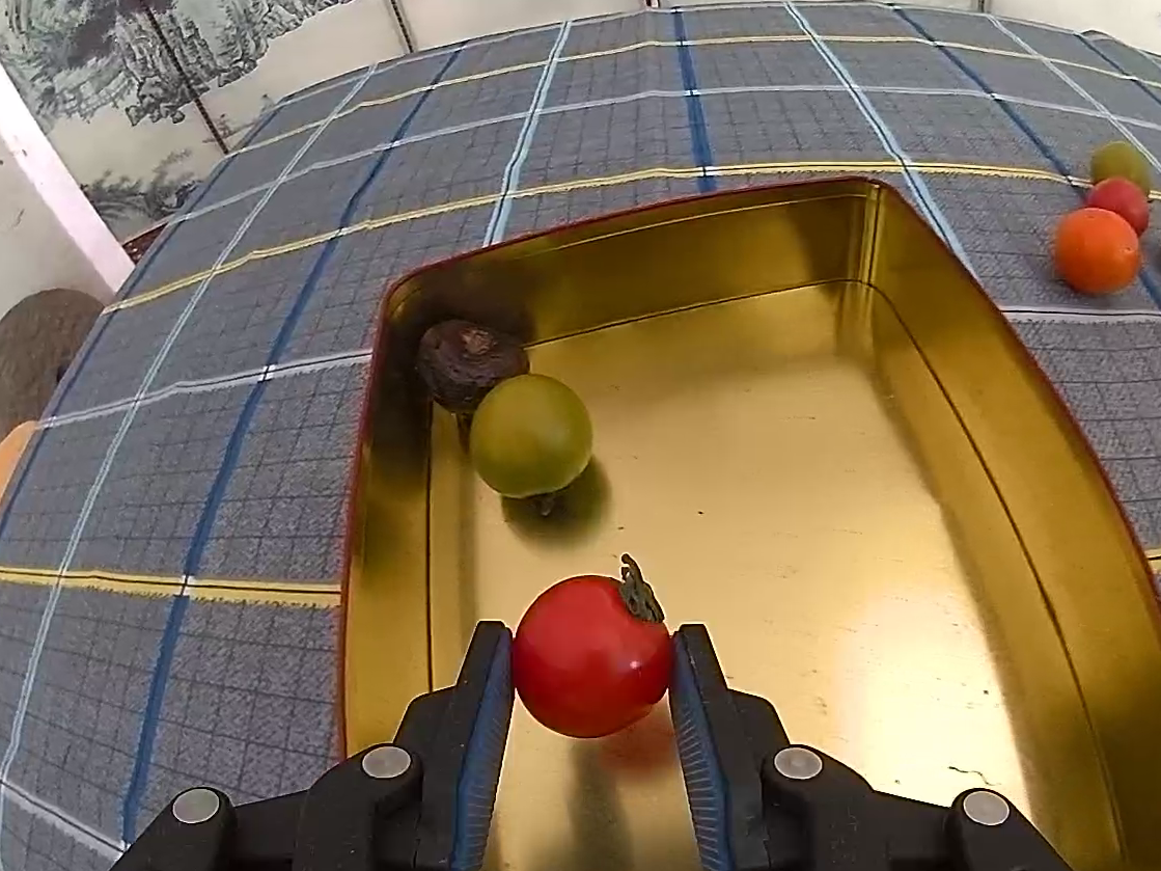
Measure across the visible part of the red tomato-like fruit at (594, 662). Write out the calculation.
True size ≈ 3.2 cm
Edges: (561, 582), (623, 731)
Size in the image = √((623 − 561)² + (731 − 582)²) = 161 px
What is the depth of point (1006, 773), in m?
0.125
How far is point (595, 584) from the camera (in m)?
0.124
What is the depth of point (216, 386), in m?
0.278
